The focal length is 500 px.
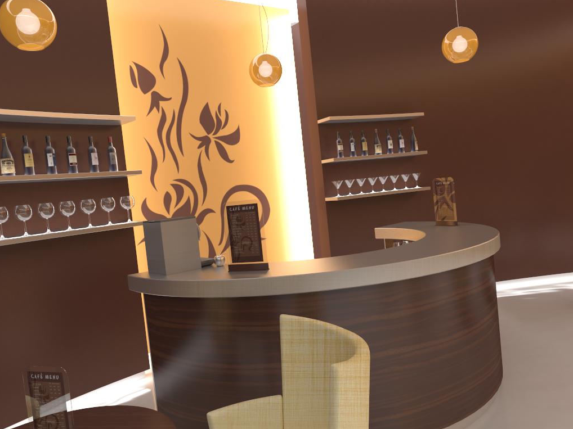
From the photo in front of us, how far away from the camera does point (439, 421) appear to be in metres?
2.87

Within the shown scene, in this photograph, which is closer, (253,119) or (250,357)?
(250,357)

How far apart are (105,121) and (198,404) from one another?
234 cm

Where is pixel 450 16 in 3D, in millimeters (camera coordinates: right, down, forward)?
(2019, -2445, 6144)

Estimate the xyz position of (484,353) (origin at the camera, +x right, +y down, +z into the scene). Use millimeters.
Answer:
(1245, 875, 3143)

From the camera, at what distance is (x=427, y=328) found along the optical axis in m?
2.83

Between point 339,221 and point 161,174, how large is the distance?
204cm

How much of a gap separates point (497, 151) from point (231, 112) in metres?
3.37

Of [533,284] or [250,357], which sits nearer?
[250,357]

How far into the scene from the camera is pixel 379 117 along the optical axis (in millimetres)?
5608

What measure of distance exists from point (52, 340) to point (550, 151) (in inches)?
237

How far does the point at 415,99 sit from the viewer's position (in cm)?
606

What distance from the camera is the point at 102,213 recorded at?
4133 mm

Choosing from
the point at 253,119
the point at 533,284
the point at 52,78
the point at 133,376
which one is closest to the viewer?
the point at 52,78

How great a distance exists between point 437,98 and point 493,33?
113 cm

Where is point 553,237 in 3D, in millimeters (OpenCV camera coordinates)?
(3445, 298, 6443)

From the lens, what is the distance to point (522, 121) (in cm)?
634

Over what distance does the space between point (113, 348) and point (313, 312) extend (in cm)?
224

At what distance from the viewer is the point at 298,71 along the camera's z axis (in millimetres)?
6949

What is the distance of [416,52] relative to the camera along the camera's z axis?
6043mm

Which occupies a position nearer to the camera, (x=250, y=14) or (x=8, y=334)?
(x=8, y=334)

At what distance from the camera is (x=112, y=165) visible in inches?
160

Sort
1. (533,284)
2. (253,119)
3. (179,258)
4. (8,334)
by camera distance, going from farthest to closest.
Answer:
(533,284) > (253,119) > (8,334) > (179,258)
